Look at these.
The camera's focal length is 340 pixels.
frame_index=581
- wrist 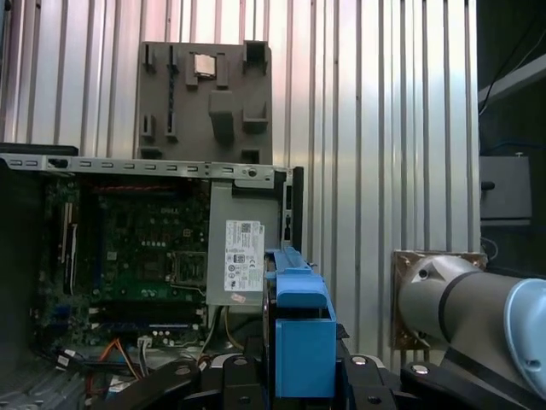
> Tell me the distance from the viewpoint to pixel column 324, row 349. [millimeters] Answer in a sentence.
Pixel column 324, row 349 appears at a camera distance of 114 mm.
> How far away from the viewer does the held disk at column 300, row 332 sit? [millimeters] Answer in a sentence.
The held disk at column 300, row 332 appears at a camera distance of 115 mm.
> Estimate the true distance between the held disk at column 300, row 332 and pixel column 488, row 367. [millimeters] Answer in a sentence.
The estimated distance from pixel column 488, row 367 to the held disk at column 300, row 332 is 367 mm.
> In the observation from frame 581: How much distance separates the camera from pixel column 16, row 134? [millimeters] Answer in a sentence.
From the lens, pixel column 16, row 134 is about 512 mm away.
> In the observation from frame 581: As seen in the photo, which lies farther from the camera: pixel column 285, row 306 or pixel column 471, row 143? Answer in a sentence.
When pixel column 285, row 306 and pixel column 471, row 143 are compared by camera distance, the farther is pixel column 471, row 143.
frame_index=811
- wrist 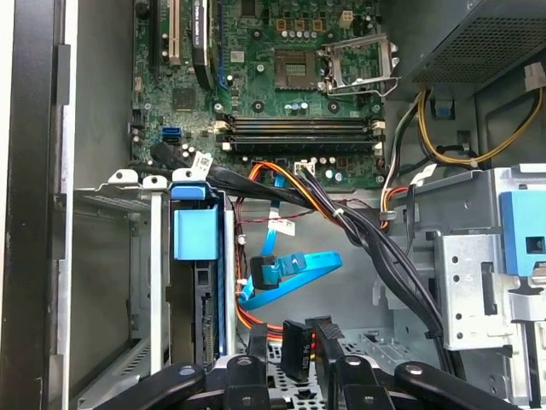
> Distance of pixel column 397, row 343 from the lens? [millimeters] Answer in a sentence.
Pixel column 397, row 343 appears at a camera distance of 318 mm.
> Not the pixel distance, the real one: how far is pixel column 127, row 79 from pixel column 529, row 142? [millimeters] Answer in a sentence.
The distance from pixel column 127, row 79 to pixel column 529, row 142 is 361 mm.
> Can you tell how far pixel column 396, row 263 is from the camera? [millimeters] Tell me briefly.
Pixel column 396, row 263 is at a depth of 245 mm.
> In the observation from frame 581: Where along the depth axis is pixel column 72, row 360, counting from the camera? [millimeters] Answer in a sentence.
Measured from the camera, pixel column 72, row 360 is 419 mm away.
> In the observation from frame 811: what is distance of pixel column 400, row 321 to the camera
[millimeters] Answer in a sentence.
The distance from the camera to pixel column 400, row 321 is 313 mm.
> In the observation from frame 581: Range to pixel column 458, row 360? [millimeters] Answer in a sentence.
The range from the camera to pixel column 458, row 360 is 402 mm.
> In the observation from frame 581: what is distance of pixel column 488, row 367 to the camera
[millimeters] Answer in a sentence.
The range from the camera to pixel column 488, row 367 is 369 mm.
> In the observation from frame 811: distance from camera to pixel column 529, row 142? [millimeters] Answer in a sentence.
Looking through the camera, pixel column 529, row 142 is about 287 mm away.
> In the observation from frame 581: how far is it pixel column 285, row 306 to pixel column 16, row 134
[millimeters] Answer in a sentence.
The distance separating pixel column 285, row 306 and pixel column 16, row 134 is roughly 578 mm.
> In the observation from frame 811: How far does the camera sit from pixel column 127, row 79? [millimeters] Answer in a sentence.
Pixel column 127, row 79 lies at roughly 310 mm from the camera.
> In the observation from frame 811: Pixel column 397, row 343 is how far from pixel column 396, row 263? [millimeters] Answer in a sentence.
Pixel column 396, row 263 and pixel column 397, row 343 sit about 118 mm from each other.
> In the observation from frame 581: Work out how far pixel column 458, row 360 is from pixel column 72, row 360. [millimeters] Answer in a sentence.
In the real scene, pixel column 458, row 360 and pixel column 72, row 360 are separated by 473 mm, point to point.
